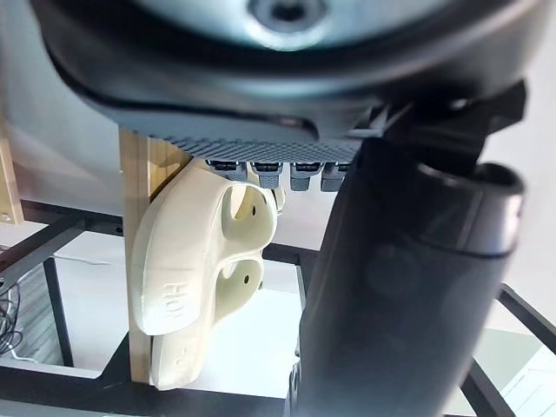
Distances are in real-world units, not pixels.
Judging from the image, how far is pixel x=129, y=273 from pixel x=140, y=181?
46 mm.

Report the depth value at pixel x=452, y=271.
46 mm.

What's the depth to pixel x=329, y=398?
60 mm.

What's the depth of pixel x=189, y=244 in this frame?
148 mm.

